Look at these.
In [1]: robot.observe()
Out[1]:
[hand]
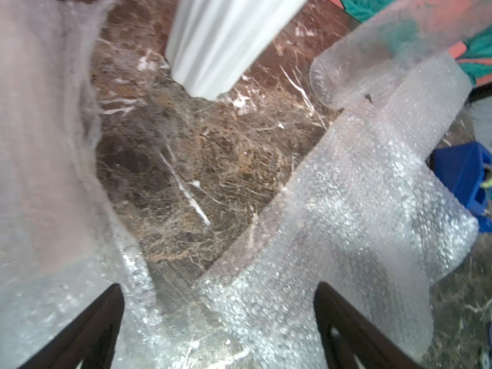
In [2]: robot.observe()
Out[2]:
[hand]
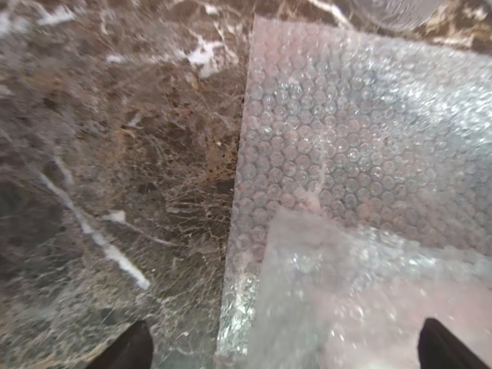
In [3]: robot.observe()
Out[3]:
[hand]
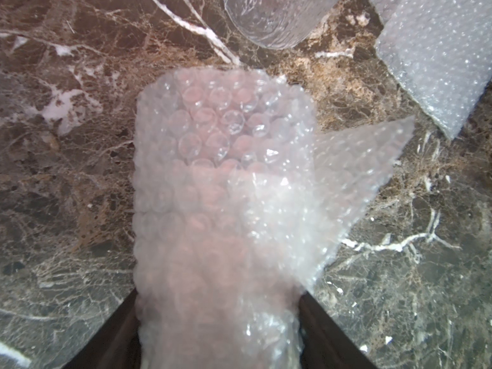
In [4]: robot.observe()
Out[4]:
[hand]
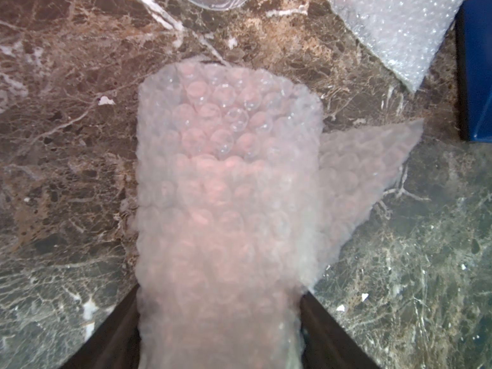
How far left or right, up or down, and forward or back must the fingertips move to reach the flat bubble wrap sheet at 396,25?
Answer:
6.8 inches to the right; 4.5 inches up; 7.2 inches forward
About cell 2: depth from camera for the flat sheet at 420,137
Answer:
9.5 inches
